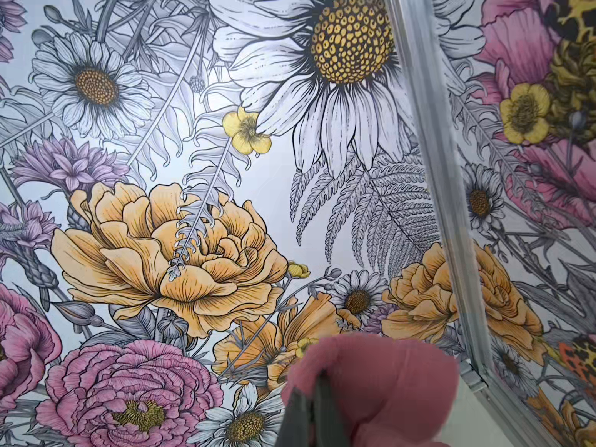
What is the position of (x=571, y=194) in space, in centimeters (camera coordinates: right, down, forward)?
(27.4, -2.7, 24.5)

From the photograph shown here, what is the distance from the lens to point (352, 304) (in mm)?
515

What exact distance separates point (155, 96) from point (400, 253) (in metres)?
0.46

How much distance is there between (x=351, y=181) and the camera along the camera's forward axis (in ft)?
1.39

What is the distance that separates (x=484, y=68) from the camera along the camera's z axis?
284 mm

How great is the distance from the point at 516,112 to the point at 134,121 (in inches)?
18.23

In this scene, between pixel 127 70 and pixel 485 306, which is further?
pixel 485 306

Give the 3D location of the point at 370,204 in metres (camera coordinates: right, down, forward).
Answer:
(0.127, -0.030, 0.443)

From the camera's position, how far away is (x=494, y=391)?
546mm

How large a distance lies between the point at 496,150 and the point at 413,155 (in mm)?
122

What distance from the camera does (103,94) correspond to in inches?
13.93

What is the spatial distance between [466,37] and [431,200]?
9.05 inches

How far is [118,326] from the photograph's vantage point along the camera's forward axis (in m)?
0.47

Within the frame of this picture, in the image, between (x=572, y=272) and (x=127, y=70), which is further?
(x=127, y=70)

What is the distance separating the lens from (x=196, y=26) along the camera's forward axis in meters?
0.34

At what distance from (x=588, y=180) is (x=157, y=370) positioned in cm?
69.0

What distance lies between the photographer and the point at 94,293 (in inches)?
17.58

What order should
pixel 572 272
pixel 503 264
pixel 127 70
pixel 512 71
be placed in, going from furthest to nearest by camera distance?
pixel 503 264 → pixel 127 70 → pixel 572 272 → pixel 512 71

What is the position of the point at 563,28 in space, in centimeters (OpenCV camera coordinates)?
(21.3, -14.6, 20.3)

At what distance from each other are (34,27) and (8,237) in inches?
10.69

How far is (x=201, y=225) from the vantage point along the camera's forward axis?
1.397 ft

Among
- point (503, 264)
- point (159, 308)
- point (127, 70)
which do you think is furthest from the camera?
point (159, 308)

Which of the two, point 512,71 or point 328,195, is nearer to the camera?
point 512,71
